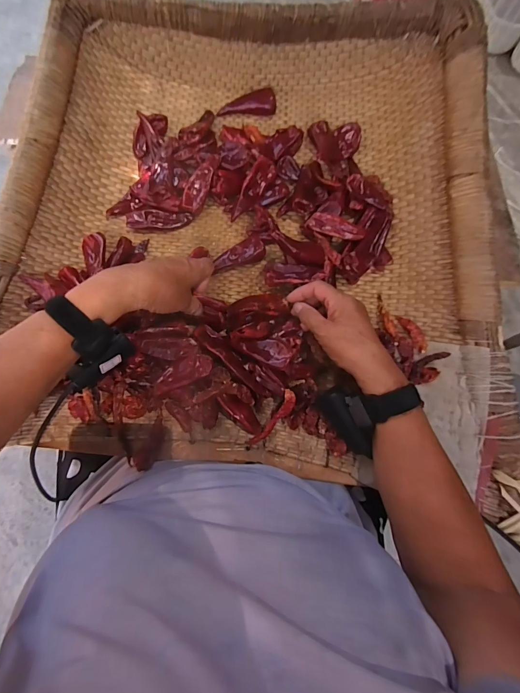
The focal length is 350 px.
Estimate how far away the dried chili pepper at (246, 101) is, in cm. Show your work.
Edge pixels: (218, 110), (276, 110)
Actual size ≈ 9.1 cm
Size in the image = 276 - 218 = 58 px
Distance from the camera = focal length · actual size / size in the image = 350 · 9.1 / 58 = 54.9 cm
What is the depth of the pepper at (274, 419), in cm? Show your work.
Edge pixels: (290, 389), (250, 447)
Actual size ≈ 8.0 cm
Size in the image = √((290 - 250)² + (447 - 389)²) = 70 px
Distance from the camera = focal length · actual size / size in the image = 350 · 8.0 / 70 = 40.0 cm
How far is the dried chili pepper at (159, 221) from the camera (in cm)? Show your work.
Edge pixels: (126, 220), (192, 220)
Actual size ≈ 9.7 cm
Size in the image = 192 - 126 = 66 px
Distance from the camera = focal length · actual size / size in the image = 350 · 9.7 / 66 = 51.4 cm
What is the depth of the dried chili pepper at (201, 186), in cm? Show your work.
Edge pixels: (213, 157), (191, 214)
Actual size ≈ 8.8 cm
Size in the image = √((213 - 191)² + (214 - 157)²) = 61 px
Distance from the camera = focal length · actual size / size in the image = 350 · 8.8 / 61 = 50.5 cm
